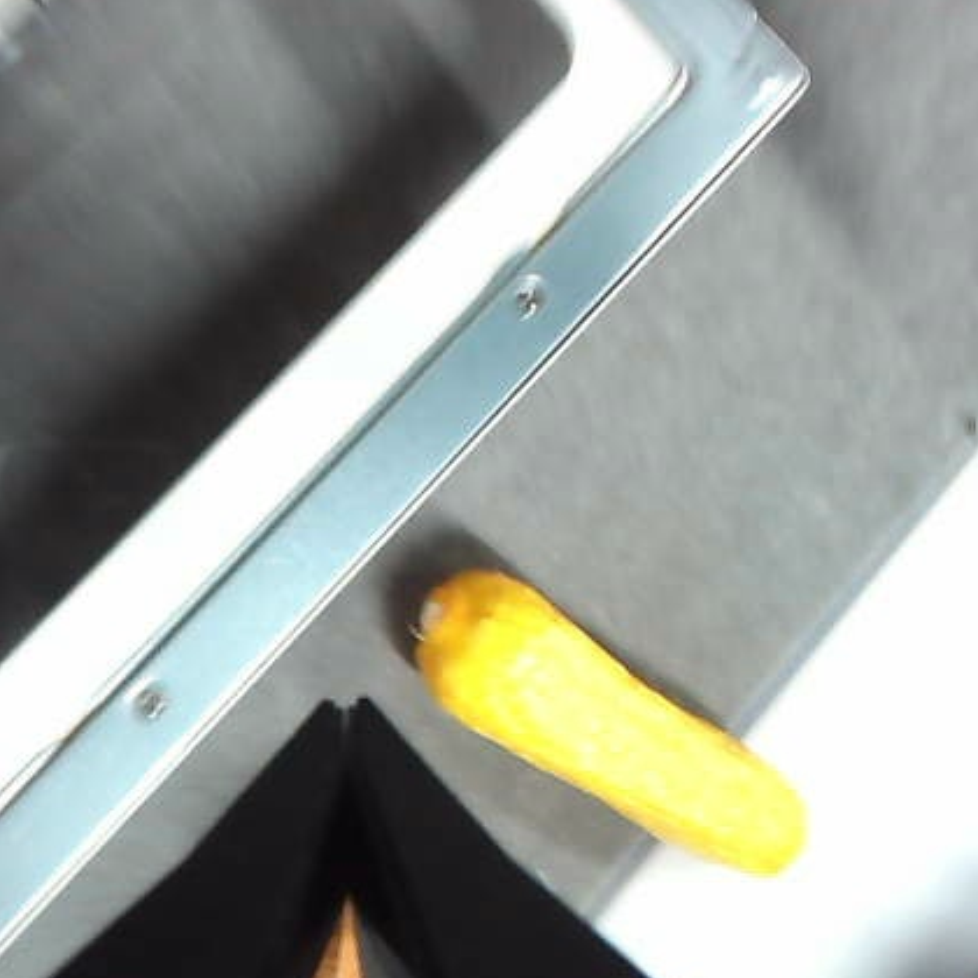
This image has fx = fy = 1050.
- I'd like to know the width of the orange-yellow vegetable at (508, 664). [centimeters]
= 3.3
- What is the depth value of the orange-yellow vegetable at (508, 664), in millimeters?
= 265
